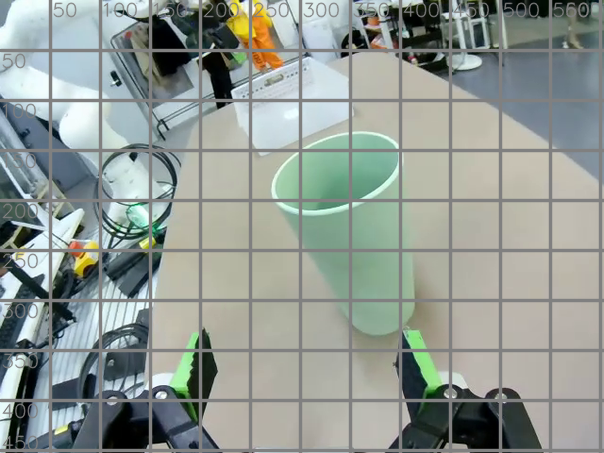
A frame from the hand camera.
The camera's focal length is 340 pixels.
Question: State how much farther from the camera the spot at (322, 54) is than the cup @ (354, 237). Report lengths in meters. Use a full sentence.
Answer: The depth gap between the cup @ (354, 237) and the farther spot at (322, 54) is 3.28 metres.

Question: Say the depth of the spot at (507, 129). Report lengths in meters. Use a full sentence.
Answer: From the lens, the spot at (507, 129) is about 0.43 metres away.

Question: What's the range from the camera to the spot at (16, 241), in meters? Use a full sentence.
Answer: The z-distance from the camera to the spot at (16, 241) is 2.13 metres.

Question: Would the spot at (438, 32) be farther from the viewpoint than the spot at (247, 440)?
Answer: yes

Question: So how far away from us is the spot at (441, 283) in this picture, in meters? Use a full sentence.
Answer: The image puts the spot at (441, 283) at a depth of 0.31 metres.

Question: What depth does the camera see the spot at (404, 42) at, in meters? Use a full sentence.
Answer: The distance from the camera to the spot at (404, 42) is 2.45 metres.

